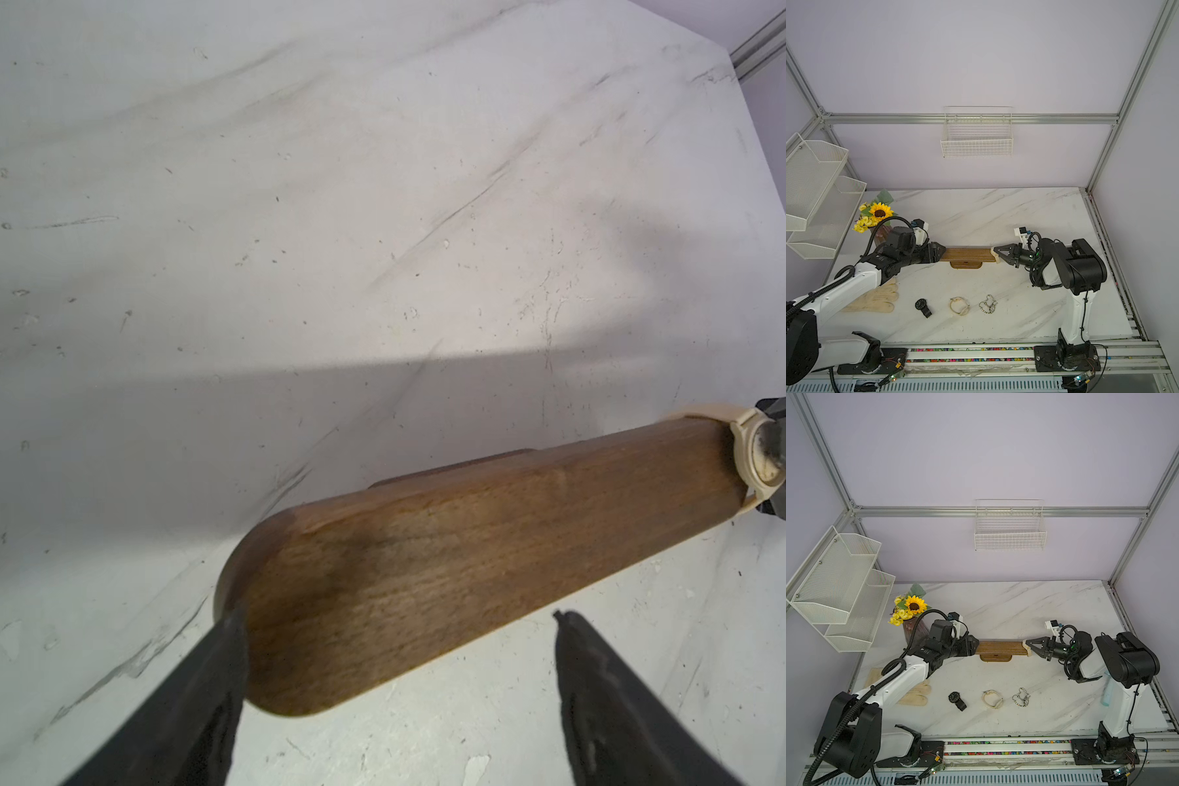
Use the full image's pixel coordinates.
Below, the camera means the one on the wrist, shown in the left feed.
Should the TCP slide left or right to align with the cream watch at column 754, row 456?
From what I can see, right.
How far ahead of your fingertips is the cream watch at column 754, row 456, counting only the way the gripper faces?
I'd say 10.9 cm.
